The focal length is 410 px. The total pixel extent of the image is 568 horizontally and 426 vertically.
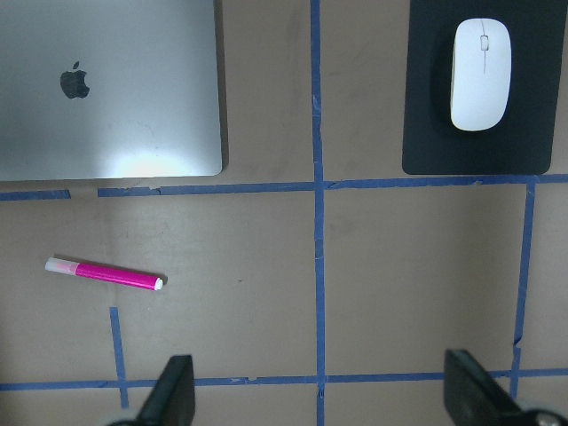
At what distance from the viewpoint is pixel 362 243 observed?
0.474 metres

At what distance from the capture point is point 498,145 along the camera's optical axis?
0.453 m

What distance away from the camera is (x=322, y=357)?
1.643 ft

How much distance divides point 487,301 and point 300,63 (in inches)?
13.78

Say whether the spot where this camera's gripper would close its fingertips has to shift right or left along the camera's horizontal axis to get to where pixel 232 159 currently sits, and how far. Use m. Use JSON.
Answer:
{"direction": "left", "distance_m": 0.074}

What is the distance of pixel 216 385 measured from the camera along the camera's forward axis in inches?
20.04

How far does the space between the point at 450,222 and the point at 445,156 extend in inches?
2.96

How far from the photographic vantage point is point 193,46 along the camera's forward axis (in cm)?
43.0

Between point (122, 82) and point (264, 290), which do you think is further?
point (264, 290)

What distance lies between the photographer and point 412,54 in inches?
17.17

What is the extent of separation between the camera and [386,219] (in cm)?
46.9

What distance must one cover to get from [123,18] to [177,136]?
0.131 meters

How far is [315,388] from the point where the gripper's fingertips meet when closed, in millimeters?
385

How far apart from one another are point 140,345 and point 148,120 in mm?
270

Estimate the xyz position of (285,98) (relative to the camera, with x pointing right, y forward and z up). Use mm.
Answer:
(-4, 444, 121)

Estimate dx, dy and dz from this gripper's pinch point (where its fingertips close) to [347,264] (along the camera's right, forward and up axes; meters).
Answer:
(0.057, 0.319, -0.003)

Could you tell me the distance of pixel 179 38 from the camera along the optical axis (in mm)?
429

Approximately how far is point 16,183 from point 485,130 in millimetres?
527

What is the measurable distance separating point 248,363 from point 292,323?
7.6 centimetres

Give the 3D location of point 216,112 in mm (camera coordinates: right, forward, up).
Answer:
(-79, 442, 106)

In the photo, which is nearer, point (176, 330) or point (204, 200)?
point (204, 200)

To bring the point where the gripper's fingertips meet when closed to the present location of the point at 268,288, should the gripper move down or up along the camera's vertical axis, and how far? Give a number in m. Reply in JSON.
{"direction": "down", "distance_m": 0.033}

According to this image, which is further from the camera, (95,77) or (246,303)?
(246,303)

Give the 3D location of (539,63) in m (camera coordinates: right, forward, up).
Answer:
(0.268, 0.438, 0.158)

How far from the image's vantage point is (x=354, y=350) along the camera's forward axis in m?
0.499
